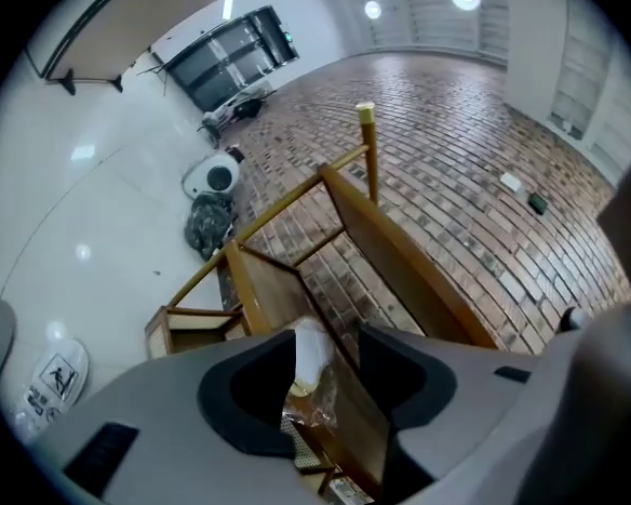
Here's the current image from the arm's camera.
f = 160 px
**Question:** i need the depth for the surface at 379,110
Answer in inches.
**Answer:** 37.4 inches

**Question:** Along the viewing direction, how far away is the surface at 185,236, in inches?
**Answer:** 29.7 inches

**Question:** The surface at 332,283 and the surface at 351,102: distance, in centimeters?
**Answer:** 167.2 centimeters

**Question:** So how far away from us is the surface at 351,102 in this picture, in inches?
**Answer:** 46.5 inches

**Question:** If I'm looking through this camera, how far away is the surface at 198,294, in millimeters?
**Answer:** 657 millimeters

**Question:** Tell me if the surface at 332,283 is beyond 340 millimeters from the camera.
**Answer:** yes

